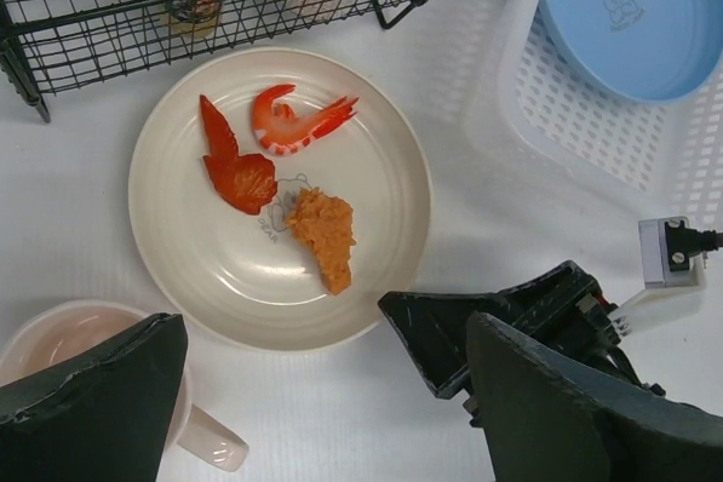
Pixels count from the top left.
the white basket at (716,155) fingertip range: 434mm
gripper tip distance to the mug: 178mm
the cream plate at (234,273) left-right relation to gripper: left
